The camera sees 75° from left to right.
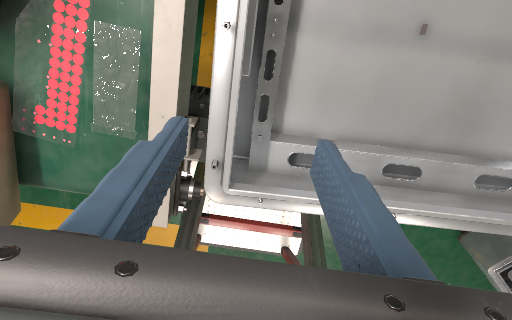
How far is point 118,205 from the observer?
106mm

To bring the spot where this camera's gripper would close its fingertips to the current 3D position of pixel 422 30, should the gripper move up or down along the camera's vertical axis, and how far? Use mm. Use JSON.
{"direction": "up", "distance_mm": 171}

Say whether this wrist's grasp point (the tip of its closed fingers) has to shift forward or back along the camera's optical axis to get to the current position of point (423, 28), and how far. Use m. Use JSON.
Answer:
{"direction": "forward", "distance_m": 0.249}

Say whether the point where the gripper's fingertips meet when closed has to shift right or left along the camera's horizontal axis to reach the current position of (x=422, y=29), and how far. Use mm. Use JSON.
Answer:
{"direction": "right", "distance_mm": 233}

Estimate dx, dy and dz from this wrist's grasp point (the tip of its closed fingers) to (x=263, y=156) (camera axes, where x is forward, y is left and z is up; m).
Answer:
(0.290, -0.014, -0.003)

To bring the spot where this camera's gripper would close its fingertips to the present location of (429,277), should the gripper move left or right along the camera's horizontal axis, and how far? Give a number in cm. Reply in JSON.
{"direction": "right", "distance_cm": 5.5}

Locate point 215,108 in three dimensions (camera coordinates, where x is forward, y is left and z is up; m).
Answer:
(0.361, 0.044, 0.056)

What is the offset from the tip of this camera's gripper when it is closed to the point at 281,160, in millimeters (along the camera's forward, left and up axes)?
(293, -41, -9)

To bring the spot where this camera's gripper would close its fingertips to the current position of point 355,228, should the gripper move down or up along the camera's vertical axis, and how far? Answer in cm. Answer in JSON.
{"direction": "down", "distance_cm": 3.5}

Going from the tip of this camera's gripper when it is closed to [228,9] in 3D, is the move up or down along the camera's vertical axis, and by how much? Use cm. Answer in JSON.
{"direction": "up", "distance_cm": 13.7}

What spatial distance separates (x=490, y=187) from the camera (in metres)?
0.564

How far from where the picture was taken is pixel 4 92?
0.528 metres

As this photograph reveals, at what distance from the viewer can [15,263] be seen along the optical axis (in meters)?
0.065

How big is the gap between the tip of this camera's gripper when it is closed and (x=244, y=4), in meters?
0.167

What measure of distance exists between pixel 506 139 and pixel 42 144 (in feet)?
2.551

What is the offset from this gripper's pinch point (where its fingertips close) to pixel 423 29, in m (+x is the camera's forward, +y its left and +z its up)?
(0.249, -0.234, 0.172)

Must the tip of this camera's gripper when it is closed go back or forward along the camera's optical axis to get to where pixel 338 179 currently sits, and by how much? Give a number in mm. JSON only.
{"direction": "back", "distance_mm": 51}

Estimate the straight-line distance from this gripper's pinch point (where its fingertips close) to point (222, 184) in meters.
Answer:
0.183
